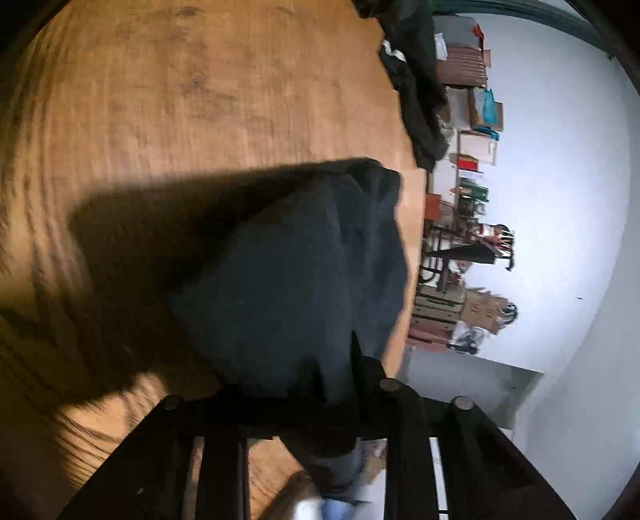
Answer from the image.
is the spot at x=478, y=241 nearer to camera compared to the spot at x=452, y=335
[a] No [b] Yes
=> b
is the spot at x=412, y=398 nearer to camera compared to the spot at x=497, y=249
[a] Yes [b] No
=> a
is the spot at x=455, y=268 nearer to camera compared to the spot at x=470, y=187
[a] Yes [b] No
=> b
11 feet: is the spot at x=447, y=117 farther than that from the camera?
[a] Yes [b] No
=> b
